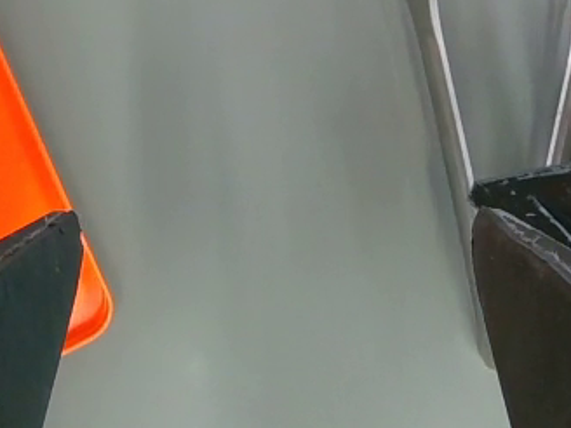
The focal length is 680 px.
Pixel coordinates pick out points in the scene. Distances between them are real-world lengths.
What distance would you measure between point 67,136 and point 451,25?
0.717 feet

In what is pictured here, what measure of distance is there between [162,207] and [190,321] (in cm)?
5.5

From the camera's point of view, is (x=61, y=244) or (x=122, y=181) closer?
(x=61, y=244)

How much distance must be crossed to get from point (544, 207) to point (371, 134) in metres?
0.099

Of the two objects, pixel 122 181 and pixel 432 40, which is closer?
pixel 122 181

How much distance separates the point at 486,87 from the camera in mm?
387

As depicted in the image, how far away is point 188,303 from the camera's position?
0.328m

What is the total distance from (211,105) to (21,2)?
9.9cm

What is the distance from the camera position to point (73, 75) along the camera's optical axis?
304mm

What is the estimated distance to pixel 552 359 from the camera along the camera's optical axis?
0.109 meters

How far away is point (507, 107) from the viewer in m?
0.392

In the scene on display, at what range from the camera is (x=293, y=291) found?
0.347m

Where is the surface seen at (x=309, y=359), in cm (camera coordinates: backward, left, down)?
(-35.1, -1.2, 7.2)

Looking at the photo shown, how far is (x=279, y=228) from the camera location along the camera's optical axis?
0.343 metres

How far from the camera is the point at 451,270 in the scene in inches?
14.99

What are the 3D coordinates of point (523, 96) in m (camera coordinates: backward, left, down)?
(-0.396, -0.139, -0.069)

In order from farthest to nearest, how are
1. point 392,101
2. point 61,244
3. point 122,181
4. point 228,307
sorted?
point 392,101 > point 228,307 > point 122,181 > point 61,244

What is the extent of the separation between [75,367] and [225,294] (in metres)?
0.075

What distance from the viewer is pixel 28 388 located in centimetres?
12.2

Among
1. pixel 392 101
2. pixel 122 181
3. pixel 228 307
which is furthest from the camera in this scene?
pixel 392 101

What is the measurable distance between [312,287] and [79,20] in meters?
0.173

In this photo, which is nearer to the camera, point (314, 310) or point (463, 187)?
point (314, 310)

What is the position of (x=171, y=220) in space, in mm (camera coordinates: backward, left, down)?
(-323, 54, 2)
